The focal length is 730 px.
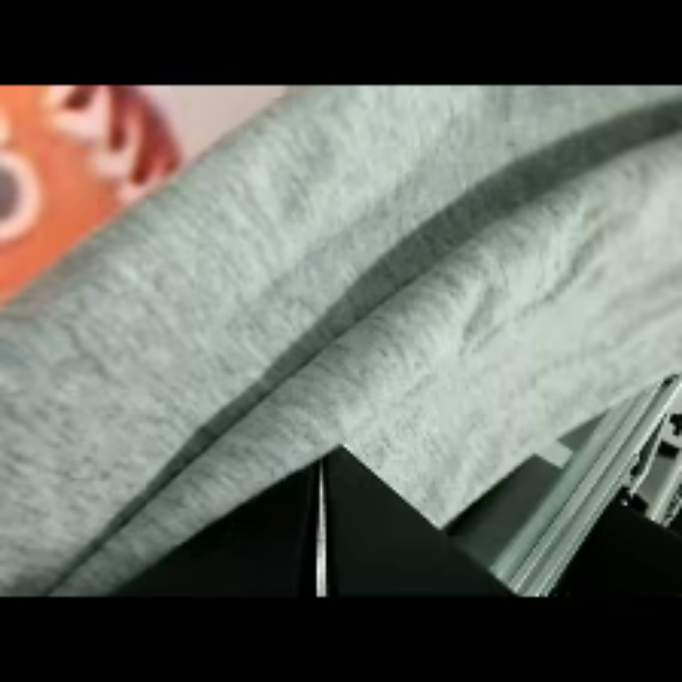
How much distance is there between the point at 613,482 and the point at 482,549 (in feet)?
0.595

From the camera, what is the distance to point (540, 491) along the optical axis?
0.443 meters

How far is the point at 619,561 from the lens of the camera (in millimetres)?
515

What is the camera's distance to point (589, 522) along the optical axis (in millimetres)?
526

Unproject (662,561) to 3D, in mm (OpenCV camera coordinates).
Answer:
(238, 145, 506)

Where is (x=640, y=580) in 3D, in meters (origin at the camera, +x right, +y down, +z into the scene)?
(0.223, 0.157, 0.504)

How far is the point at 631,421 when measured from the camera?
22.74 inches

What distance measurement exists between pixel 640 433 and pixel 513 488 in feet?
0.641

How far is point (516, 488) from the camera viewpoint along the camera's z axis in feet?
1.430

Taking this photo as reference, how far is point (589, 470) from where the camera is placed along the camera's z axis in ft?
1.793

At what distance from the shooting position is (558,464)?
45.1 cm

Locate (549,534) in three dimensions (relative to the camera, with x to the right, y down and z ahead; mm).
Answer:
(164, 129, 518)

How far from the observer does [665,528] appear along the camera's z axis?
1.721 ft

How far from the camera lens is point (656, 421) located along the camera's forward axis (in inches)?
22.88
